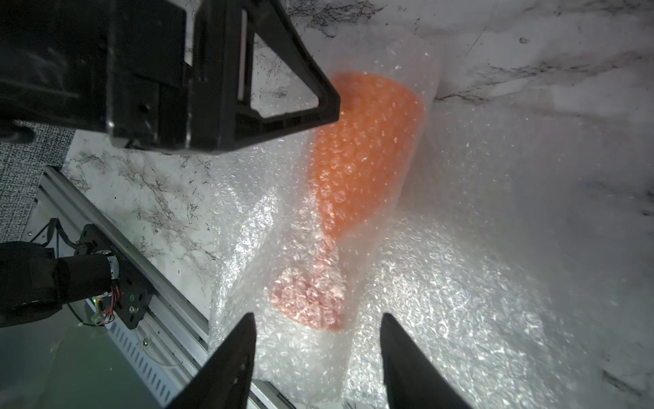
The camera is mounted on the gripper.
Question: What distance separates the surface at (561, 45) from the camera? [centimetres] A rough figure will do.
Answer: The surface at (561, 45) appears at a camera distance of 21 cm.

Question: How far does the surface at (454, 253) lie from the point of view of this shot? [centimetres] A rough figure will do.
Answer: The depth of the surface at (454, 253) is 22 cm.

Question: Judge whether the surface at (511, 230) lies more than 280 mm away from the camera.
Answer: no

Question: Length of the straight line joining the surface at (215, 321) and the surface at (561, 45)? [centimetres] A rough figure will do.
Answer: The straight-line distance between the surface at (215, 321) and the surface at (561, 45) is 46 cm.

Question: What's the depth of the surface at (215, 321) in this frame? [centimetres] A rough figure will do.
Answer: The camera sees the surface at (215, 321) at a depth of 30 cm.

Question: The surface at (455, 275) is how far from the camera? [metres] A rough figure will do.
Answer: From the viewpoint of this photo, the surface at (455, 275) is 0.21 m away.

